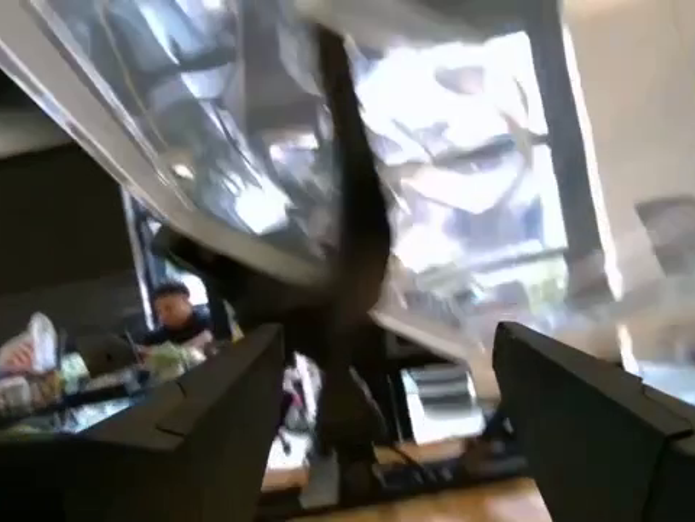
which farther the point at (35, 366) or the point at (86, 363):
The point at (35, 366).
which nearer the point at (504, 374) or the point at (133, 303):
The point at (504, 374).
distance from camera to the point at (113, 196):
341 cm.
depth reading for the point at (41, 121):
339 cm.
